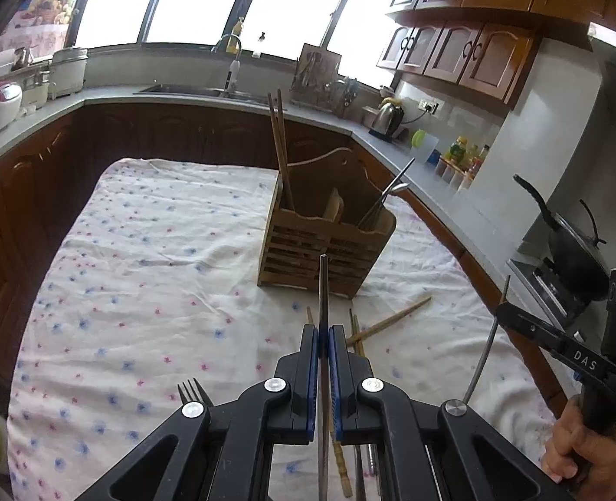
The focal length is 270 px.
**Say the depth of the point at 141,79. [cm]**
124.1 cm

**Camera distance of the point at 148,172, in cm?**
48.2 cm

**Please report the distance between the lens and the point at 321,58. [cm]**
131.9 cm

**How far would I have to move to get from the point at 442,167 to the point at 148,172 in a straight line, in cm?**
119.8 cm

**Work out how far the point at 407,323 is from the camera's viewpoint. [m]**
0.376 m

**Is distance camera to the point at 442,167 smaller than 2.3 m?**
yes

